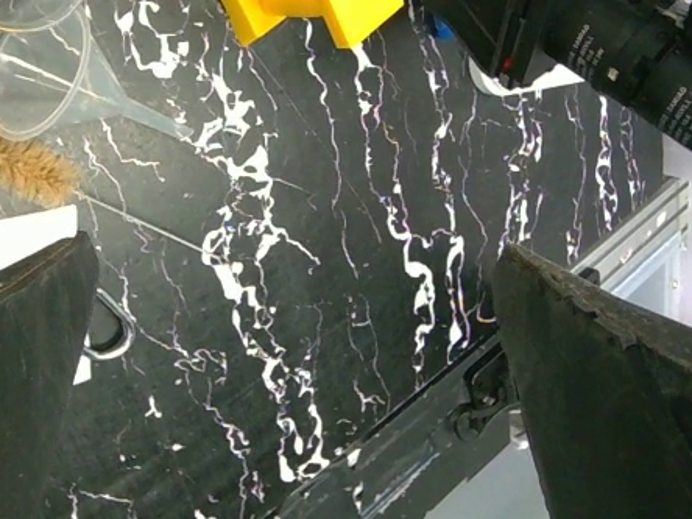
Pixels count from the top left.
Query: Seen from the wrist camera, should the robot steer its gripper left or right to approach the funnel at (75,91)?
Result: left
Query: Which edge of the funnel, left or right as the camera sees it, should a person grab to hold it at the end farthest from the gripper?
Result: left
